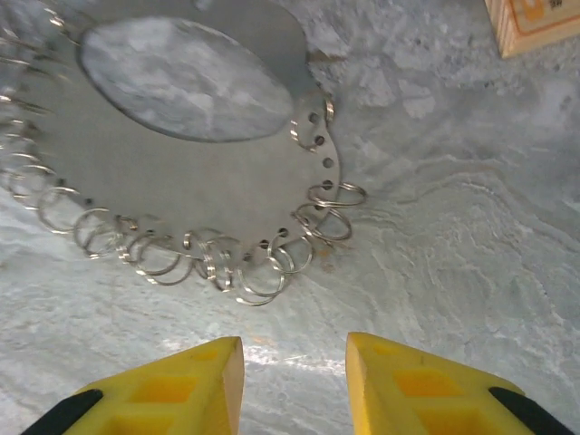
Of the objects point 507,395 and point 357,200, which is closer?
point 507,395

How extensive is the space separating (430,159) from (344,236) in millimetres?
45

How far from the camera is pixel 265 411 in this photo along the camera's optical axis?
158mm

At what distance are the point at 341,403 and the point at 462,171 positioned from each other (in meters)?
0.107

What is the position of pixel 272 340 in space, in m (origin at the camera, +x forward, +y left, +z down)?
(0.155, 0.008, 0.054)

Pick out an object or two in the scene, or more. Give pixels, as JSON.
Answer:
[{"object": "keyring", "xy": [226, 268]}]

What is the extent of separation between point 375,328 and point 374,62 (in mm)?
107

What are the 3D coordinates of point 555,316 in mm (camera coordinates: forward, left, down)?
(128, -96, 36)

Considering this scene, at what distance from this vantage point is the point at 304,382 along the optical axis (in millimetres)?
152

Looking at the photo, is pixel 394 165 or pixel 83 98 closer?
pixel 394 165

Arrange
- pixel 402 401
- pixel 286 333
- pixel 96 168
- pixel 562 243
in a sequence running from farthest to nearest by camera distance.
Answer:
pixel 96 168, pixel 286 333, pixel 562 243, pixel 402 401

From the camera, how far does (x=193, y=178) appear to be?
0.530 ft

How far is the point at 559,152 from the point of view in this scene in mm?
125

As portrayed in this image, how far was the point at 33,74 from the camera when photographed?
0.182m

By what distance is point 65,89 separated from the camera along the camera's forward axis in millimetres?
177

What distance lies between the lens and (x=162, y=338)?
0.556 feet

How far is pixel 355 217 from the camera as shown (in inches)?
5.67

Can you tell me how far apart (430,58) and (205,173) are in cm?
10.4
